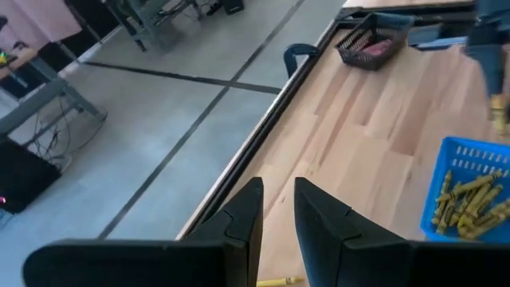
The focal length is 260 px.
If the arm reached for the image centre instead of the yellow crayon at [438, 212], which way would it be off from the yellow crayon, right or left?
1) right
2) left
2
If the gripper moved a little to the left in this view, would it get closer to the yellow crayon?
1) no
2) yes
1
